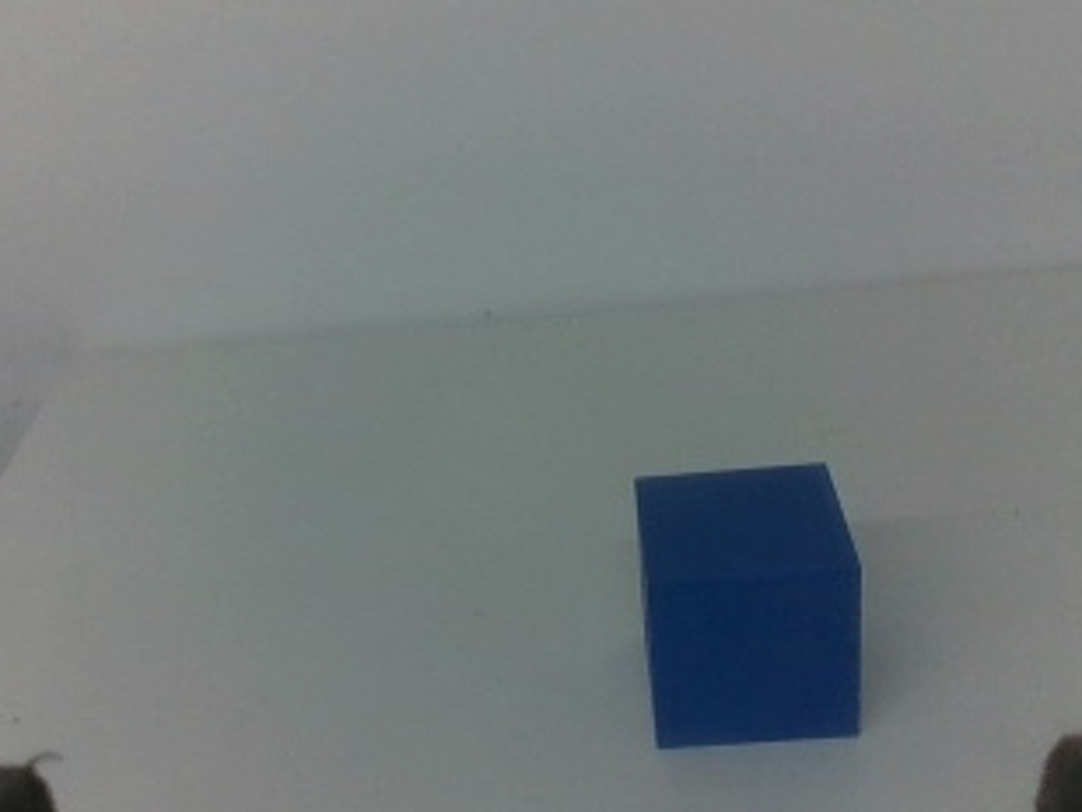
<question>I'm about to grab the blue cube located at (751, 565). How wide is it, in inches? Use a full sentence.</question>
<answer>From the image, the width of the blue cube located at (751, 565) is estimated at 2.0 in.</answer>
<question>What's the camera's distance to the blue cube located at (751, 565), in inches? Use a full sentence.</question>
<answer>The z-distance from the camera to the blue cube located at (751, 565) is 14.6 in.</answer>
